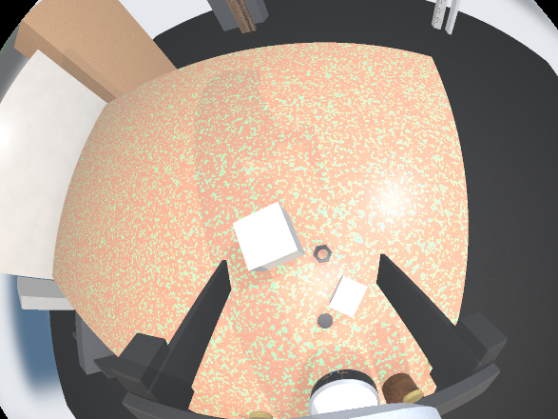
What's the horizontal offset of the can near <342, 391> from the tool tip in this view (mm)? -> 49 mm right
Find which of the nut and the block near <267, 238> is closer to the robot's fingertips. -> the block
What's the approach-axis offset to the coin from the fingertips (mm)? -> about 64 mm
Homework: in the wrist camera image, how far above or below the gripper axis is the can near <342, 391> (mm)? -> 153 mm down
